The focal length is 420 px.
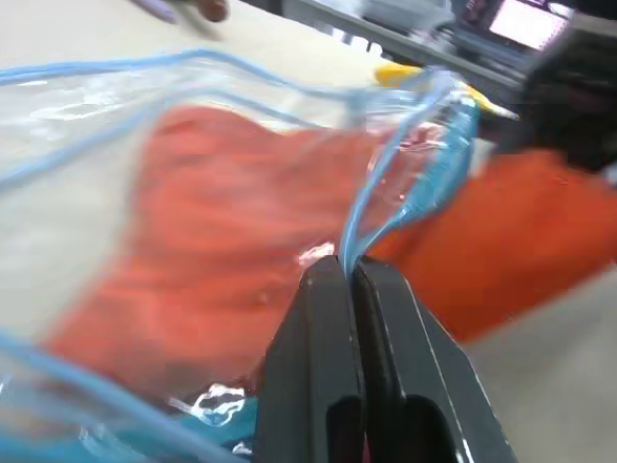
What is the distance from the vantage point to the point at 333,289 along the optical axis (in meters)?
0.073

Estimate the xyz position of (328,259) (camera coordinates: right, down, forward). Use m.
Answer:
(0.004, 0.006, 0.088)

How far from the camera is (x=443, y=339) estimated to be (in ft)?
0.217

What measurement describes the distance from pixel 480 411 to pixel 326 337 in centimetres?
2.4

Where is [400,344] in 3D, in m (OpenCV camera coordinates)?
(0.014, 0.017, 0.064)

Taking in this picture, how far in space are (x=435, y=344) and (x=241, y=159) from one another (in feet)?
0.606

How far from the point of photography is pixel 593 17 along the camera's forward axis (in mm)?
148

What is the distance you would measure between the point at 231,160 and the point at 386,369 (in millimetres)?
186

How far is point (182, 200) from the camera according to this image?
0.197m

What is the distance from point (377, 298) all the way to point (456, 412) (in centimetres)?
2.2

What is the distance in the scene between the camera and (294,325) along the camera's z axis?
0.070m

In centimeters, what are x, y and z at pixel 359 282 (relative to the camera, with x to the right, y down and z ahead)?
(1.0, 1.0, 8.0)

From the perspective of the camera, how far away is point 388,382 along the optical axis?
60mm

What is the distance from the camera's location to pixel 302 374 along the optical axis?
6.0 cm

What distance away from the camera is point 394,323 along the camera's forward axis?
6.7 centimetres

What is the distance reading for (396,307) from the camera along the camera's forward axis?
0.230ft

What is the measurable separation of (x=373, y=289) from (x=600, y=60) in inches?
5.78
